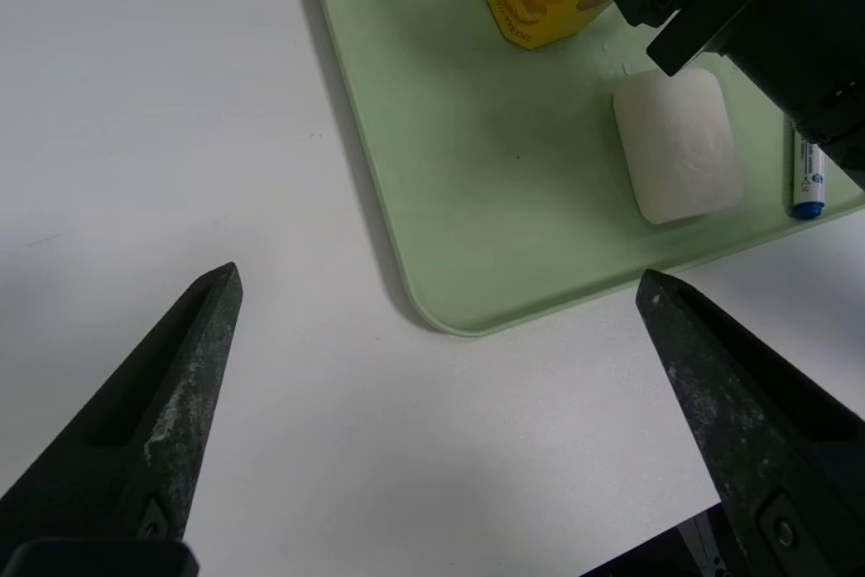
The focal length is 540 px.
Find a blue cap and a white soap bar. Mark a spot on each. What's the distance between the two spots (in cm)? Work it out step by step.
Blue cap: pixel (808, 211), depth ≈ 34.3 cm
White soap bar: pixel (677, 146), depth ≈ 29.4 cm
Offset in the image plane ≈ 11.5 cm
Depth offset = 34.3 - 29.4 = 4.9 cm
Total distance = sqrt(offset in the image plane^2 + depth offset^2) = sqrt(11.5^2 + 4.9^2) = 12.5 cm
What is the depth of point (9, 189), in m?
0.222
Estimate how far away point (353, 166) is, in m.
0.268
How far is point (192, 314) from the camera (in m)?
0.105
